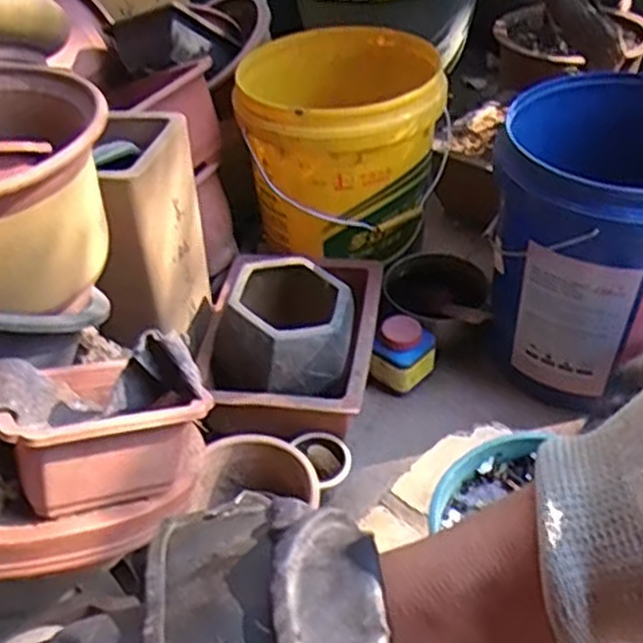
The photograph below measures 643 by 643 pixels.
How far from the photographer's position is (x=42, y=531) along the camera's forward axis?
623 millimetres

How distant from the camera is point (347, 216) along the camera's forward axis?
107.4 cm

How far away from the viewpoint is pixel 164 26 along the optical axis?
1092 millimetres

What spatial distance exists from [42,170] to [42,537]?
306mm

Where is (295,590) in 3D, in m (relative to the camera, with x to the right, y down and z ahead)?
(-0.008, 0.081, 0.223)

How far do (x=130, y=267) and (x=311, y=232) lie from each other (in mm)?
343

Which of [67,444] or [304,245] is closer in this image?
[67,444]

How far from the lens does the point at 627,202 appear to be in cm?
84.4

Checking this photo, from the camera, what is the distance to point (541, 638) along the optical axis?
8.58 inches

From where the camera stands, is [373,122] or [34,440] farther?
[373,122]

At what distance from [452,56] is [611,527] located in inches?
65.55

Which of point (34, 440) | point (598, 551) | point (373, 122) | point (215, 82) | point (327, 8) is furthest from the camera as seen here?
point (327, 8)

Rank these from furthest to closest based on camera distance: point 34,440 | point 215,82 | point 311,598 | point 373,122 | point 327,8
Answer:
point 327,8, point 215,82, point 373,122, point 34,440, point 311,598

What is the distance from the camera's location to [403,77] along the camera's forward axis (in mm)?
1148

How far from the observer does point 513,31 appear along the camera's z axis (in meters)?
1.513

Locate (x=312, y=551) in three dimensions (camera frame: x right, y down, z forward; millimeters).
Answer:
(-3, 74, 240)

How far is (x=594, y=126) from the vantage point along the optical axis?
108.5 centimetres

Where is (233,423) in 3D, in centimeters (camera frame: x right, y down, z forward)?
(-11.0, 12.8, 93.1)

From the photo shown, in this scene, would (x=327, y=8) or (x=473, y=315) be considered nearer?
(x=473, y=315)

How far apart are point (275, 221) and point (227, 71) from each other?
0.224 metres

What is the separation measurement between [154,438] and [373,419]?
0.473 meters

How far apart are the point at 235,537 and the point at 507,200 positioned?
0.795 m

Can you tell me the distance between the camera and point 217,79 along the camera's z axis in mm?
1086
